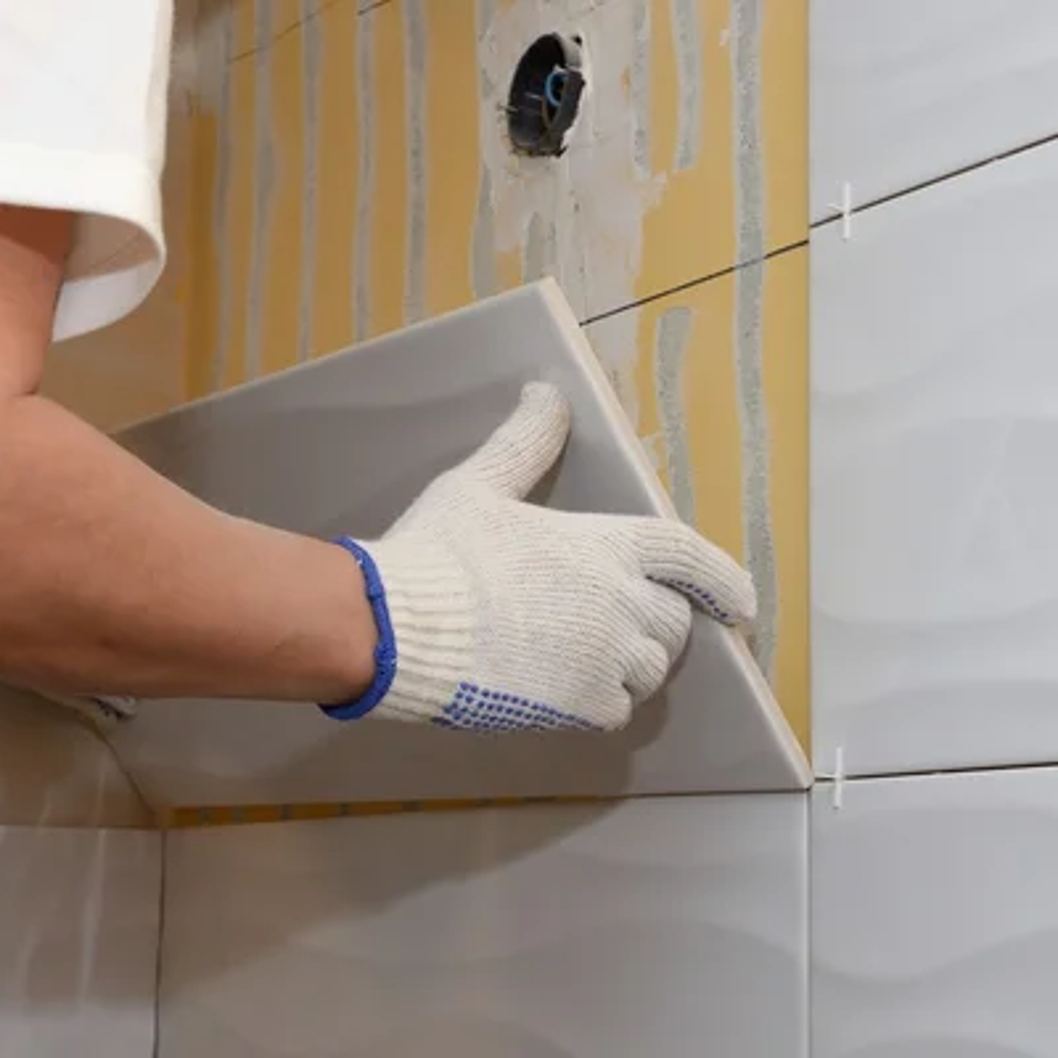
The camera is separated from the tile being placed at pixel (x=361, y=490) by 143.6 cm.
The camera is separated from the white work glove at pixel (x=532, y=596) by 118.9 cm.
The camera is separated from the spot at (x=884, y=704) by 125.3 cm.
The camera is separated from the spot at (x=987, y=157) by 123.1 cm.
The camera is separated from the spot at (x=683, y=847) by 135.0 cm.
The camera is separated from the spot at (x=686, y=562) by 124.7 cm.
